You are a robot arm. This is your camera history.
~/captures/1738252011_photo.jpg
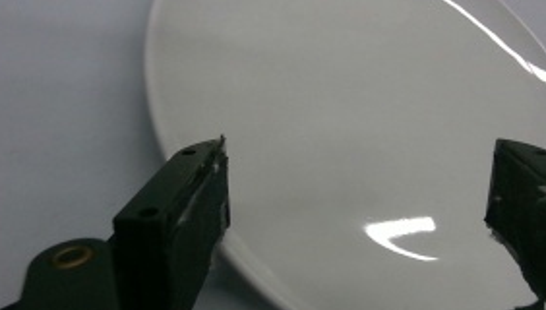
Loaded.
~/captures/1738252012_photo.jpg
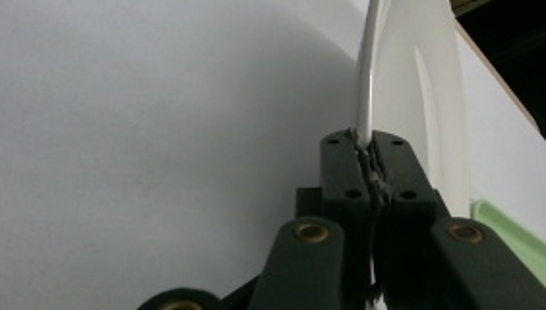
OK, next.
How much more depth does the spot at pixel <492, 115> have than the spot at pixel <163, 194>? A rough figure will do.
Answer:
12 in
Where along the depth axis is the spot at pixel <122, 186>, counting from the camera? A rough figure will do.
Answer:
5 in
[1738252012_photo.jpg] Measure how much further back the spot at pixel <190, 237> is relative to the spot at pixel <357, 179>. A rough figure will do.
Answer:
2 in
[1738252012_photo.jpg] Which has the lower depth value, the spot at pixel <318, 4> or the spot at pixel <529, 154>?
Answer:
the spot at pixel <318, 4>
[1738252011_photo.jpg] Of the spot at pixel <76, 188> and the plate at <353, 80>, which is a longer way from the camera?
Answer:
the plate at <353, 80>
